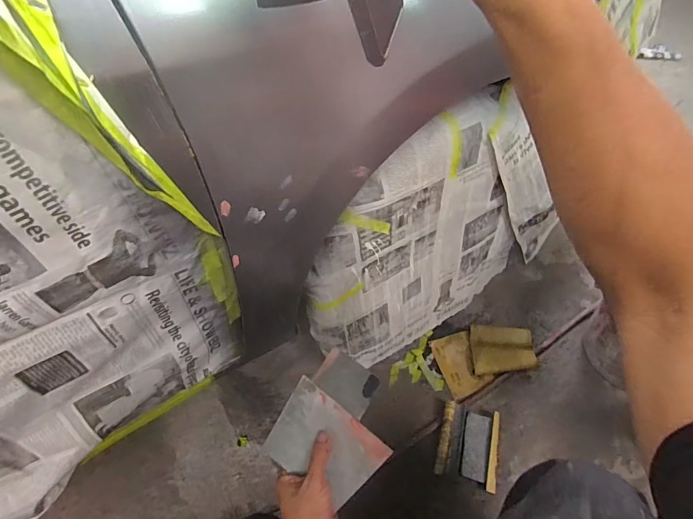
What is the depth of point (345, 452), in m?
0.465
